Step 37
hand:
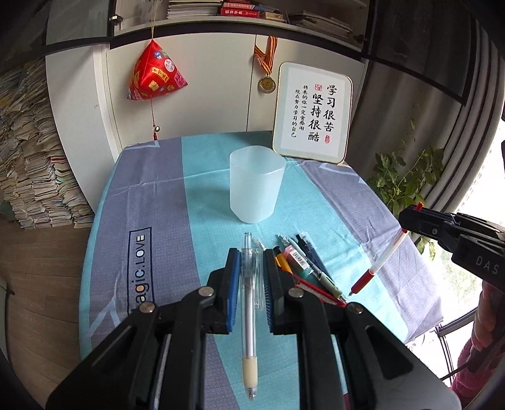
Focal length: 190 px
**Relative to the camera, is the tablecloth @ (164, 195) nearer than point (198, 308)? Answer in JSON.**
{"value": false}

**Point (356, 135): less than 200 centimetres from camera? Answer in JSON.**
{"value": true}

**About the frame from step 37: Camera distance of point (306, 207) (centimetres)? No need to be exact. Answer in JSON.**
{"value_cm": 34}

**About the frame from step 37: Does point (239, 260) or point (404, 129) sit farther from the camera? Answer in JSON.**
{"value": "point (404, 129)"}

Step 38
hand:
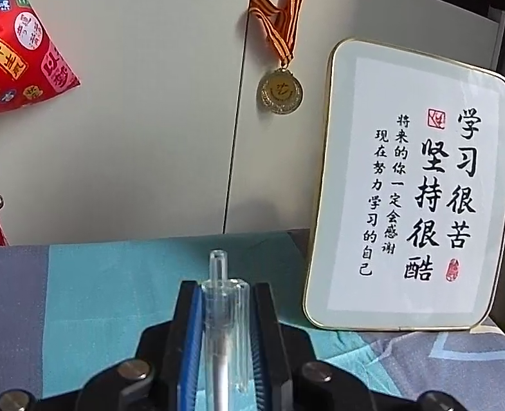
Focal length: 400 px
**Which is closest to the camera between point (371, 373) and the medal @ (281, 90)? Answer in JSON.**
{"value": "point (371, 373)"}

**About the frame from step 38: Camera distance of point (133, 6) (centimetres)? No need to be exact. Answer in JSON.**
{"value_cm": 45}

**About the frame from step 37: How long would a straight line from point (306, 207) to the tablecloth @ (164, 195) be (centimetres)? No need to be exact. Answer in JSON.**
{"value_cm": 26}

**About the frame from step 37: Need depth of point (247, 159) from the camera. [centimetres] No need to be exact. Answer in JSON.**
{"value_cm": 28}

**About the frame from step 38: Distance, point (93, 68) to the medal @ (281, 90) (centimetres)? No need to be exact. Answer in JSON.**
{"value_cm": 27}

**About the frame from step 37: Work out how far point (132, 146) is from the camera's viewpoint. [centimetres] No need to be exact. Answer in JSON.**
{"value_cm": 44}

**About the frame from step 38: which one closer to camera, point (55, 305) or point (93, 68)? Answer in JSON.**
{"value": "point (55, 305)"}

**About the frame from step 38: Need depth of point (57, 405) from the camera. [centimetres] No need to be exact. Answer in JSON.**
{"value_cm": 7}

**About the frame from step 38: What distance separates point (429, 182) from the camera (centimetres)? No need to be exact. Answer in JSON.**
{"value_cm": 31}

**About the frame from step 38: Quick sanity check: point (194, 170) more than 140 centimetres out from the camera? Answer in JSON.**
{"value": false}

